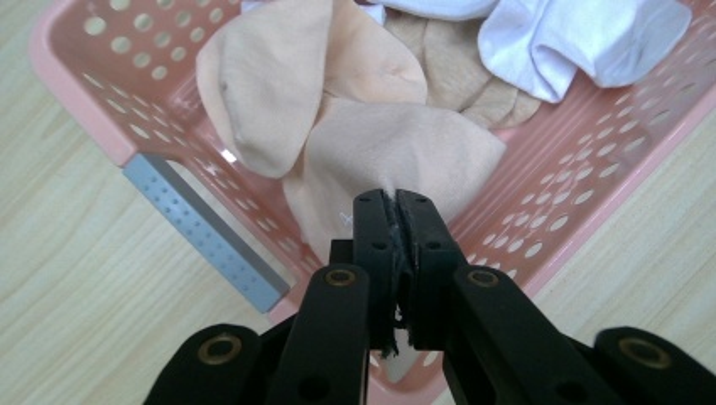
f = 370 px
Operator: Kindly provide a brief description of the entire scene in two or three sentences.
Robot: A black two-jawed gripper is positioned over a pink perforated plastic basket with a blue-grey handle. The basket holds several soft fabric items that look like socks, in peach, beige and white. It rests on a light surface with a wood-grain pattern.
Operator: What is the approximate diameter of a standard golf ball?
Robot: A standard golf ball is approximately 4.3 centimetres in diameter.
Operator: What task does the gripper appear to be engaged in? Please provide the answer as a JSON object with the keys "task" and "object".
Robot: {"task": "picking up or placing items in a basket", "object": "socks"}
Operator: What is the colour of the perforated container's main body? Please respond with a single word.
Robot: Pink
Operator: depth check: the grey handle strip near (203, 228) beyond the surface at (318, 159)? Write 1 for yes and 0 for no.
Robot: 0
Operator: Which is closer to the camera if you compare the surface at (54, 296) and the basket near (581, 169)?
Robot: The basket near (581, 169), I think.
